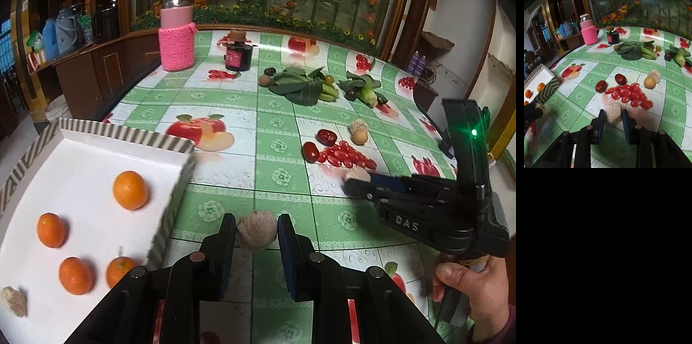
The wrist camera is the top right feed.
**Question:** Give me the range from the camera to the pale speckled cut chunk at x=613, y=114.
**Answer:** around 4.3 in

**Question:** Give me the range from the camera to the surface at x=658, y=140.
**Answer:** around 2.0 in

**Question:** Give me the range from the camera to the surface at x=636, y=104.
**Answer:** around 5.1 in

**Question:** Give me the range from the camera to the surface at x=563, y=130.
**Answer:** around 4.5 in

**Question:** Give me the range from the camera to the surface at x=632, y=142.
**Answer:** around 2.3 in

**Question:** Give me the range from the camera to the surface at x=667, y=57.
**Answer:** around 7.9 in

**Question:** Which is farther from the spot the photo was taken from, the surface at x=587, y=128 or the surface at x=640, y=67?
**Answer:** the surface at x=640, y=67

